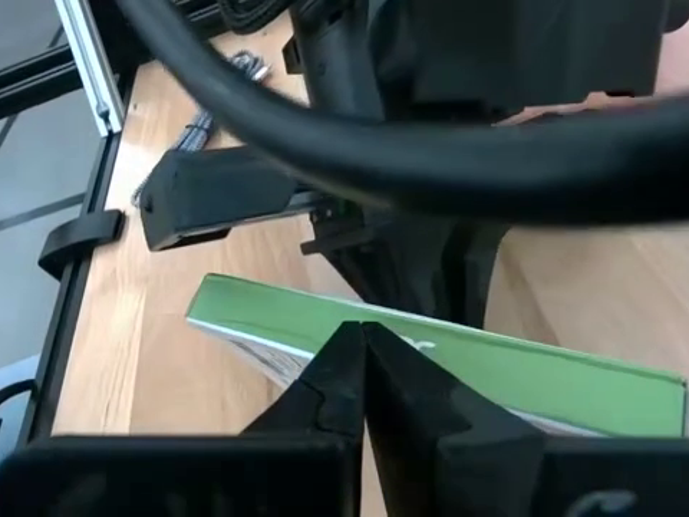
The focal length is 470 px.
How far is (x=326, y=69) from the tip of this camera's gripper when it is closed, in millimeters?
76

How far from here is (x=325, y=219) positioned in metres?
0.148

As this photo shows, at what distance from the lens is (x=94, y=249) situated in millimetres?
237

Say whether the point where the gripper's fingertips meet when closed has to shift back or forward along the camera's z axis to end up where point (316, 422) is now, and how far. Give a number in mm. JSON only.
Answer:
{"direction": "back", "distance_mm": 49}

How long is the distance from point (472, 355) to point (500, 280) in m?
0.095

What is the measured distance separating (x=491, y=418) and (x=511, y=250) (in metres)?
0.141

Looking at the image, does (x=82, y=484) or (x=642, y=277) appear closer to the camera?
(x=82, y=484)

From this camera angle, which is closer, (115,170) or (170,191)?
(170,191)

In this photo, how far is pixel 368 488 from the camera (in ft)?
0.498

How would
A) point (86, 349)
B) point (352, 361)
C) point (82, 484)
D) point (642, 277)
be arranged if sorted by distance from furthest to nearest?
point (86, 349) → point (642, 277) → point (352, 361) → point (82, 484)

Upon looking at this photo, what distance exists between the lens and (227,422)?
17.2 centimetres

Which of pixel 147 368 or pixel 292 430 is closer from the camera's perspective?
pixel 292 430

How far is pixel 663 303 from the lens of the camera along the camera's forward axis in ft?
0.560

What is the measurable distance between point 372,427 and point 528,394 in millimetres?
31

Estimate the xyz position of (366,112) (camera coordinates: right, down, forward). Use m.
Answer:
(0.006, -0.042, 0.134)

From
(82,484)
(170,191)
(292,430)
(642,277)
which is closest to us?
(82,484)

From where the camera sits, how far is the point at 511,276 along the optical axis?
0.613ft

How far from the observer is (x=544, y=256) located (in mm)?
189

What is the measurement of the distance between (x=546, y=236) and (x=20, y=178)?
6.485 ft

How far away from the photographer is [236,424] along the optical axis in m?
0.171

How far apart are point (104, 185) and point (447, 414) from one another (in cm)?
26.1

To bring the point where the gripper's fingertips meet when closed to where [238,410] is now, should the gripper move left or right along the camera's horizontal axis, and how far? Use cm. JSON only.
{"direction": "left", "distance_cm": 4.4}

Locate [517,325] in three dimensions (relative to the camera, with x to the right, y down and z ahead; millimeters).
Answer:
(63, 25, 175)

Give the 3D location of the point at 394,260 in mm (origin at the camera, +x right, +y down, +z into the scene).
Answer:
(16, 1, 153)

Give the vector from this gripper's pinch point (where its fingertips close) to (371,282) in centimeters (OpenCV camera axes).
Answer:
(0.5, -1.1, 4.4)

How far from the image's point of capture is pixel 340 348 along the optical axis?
88mm
